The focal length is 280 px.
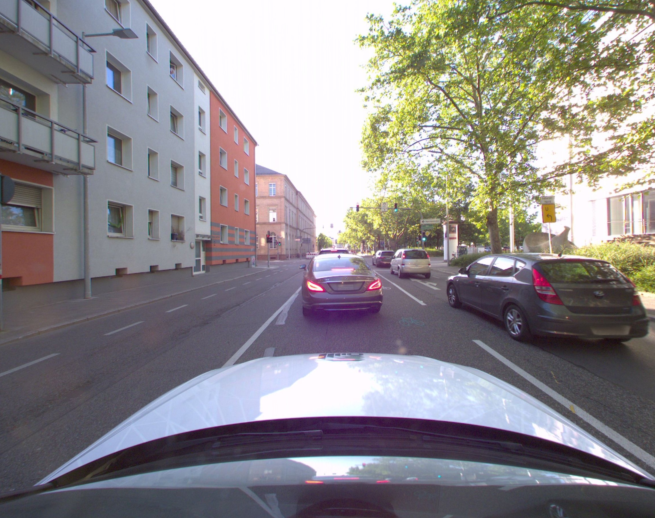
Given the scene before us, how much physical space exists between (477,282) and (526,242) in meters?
10.5

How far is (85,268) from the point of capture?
9.36 metres

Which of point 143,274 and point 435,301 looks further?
point 143,274

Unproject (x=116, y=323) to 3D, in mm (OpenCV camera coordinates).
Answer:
(-4913, 1467, 6723)

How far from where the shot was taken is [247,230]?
1009 inches

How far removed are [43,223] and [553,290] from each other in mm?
12647

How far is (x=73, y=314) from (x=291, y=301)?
5510 millimetres

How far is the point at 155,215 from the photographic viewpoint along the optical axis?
43.5 ft

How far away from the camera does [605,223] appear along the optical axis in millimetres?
21933

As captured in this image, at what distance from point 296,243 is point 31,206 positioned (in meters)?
48.4

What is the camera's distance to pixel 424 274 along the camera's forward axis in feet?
48.4

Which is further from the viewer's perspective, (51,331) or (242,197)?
(242,197)

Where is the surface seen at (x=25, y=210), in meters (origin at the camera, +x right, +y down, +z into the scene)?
(-8.82, -1.41, 8.38)

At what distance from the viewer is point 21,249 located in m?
7.69

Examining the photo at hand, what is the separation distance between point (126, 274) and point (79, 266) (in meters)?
2.19

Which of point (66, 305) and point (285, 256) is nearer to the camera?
point (66, 305)

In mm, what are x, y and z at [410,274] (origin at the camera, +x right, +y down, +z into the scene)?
(4517, 771, 14804)

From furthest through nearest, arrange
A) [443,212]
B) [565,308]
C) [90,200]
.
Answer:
[443,212] → [90,200] → [565,308]

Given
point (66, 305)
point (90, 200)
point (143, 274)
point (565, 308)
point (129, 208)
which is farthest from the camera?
point (143, 274)

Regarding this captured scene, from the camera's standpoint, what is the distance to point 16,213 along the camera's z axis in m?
8.02

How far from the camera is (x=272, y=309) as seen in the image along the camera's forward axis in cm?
752

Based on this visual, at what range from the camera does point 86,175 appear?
28.3 ft

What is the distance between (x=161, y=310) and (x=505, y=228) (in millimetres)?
58295
